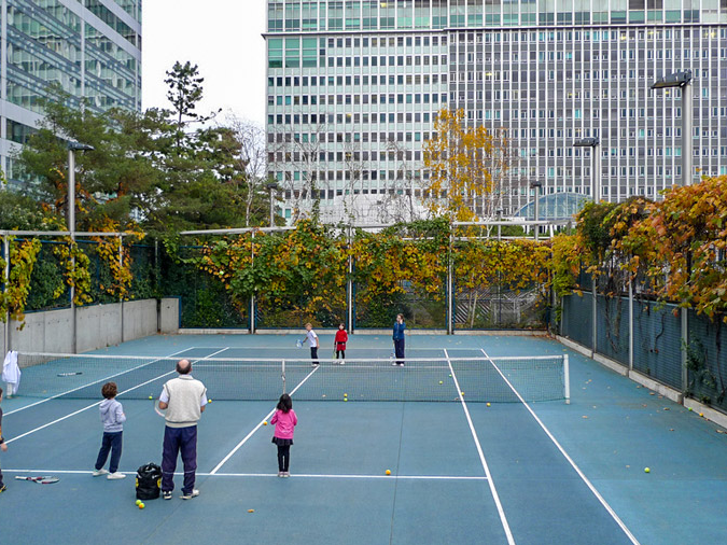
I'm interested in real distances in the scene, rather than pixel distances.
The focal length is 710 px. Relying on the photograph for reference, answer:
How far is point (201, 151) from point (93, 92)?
1675 centimetres

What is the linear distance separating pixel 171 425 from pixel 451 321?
72.3ft

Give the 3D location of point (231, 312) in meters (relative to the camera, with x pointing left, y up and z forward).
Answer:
(5.65, -1.73, 30.35)

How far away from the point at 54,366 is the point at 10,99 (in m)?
32.3

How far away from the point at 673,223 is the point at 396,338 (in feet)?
28.7

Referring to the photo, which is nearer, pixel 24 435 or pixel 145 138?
pixel 24 435

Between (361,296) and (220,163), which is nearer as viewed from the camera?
(361,296)

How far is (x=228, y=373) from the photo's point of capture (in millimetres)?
18522

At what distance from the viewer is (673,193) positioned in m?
13.2

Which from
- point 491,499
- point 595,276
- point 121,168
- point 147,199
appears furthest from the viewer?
point 147,199

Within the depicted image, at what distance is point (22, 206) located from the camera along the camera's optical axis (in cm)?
2851

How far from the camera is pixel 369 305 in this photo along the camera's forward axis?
29.9 metres

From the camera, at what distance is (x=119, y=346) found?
25159 mm

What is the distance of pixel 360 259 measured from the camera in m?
29.2

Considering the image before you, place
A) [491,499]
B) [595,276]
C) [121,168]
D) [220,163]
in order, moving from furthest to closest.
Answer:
[220,163] > [121,168] > [595,276] > [491,499]

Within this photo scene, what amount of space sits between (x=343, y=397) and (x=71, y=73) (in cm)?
4714

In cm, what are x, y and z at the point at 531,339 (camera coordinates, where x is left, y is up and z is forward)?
(-664, -266, 2792)

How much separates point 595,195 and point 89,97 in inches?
1823

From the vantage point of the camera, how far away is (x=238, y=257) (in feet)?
96.8

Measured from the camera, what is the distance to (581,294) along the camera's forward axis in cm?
2383

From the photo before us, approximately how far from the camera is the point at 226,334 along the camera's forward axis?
97.5ft

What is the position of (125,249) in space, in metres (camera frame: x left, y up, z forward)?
(8.68, 0.84, 25.99)
